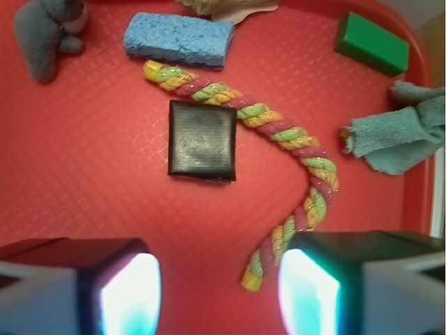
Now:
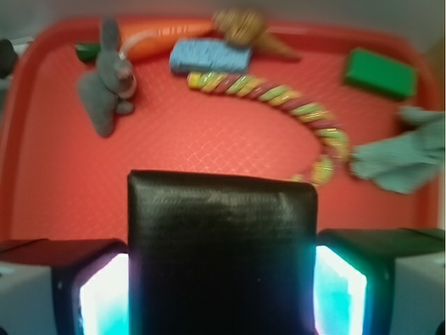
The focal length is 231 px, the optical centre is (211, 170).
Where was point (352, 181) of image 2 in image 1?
[344, 159]
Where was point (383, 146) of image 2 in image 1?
[384, 117]
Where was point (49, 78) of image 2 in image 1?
out of view
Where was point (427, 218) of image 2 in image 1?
[418, 204]
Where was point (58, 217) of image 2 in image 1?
out of view
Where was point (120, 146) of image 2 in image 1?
[62, 98]
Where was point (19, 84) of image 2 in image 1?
out of view
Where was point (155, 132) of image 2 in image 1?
[111, 83]
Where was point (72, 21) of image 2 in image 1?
out of view
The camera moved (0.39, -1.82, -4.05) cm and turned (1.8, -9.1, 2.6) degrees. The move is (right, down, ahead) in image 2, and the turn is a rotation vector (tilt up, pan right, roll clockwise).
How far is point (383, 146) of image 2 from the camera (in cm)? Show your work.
Same point in image 1: (384, 117)
Lens distortion: too large to triangulate
Estimated depth ≈ 16.7 cm
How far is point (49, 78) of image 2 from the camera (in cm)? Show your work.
Same point in image 1: out of view, so can't triangulate
Estimated depth ≈ 22.2 cm
